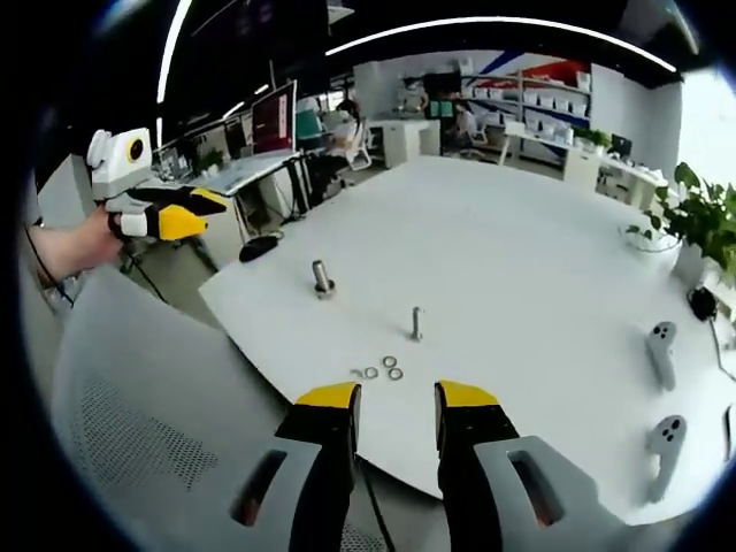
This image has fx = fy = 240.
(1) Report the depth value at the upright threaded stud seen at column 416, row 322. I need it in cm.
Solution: Around 29.9 cm.
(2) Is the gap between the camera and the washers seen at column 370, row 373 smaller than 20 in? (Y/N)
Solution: Y.
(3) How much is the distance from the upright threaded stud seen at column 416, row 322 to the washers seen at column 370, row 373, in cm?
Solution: Around 8.6 cm.
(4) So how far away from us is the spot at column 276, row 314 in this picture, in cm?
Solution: Around 38.2 cm.
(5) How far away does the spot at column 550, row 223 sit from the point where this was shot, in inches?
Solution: Around 21.0 in.
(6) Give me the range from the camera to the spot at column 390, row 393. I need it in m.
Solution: Around 0.263 m.
